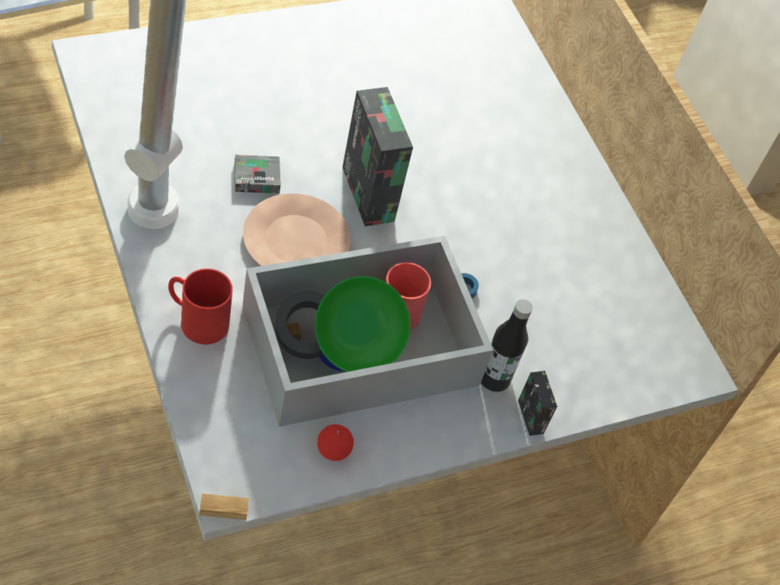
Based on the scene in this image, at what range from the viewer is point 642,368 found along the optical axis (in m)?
2.458

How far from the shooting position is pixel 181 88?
2695 millimetres

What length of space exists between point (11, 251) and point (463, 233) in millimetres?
1258

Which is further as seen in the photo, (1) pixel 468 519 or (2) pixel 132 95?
(1) pixel 468 519

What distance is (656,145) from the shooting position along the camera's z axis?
2.556 metres

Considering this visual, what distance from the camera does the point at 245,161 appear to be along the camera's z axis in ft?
8.445

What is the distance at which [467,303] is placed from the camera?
2.333 m

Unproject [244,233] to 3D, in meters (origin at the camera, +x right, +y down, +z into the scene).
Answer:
(-0.277, -0.113, 2.480)

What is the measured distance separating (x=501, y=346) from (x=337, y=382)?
11.69 inches

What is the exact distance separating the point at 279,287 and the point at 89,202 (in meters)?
1.160

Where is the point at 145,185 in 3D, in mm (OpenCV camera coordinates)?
(-451, -198, 2400)

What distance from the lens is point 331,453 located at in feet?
7.230

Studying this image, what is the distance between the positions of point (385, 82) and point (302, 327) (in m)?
0.673

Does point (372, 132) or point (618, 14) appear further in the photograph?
point (618, 14)

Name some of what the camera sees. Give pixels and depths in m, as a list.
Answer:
- plate (294, 229): 2.519 m

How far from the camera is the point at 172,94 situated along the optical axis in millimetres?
2212

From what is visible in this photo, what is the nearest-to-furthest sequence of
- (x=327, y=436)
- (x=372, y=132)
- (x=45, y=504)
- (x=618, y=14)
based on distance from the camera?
(x=327, y=436), (x=372, y=132), (x=618, y=14), (x=45, y=504)

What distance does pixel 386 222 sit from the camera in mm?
2565
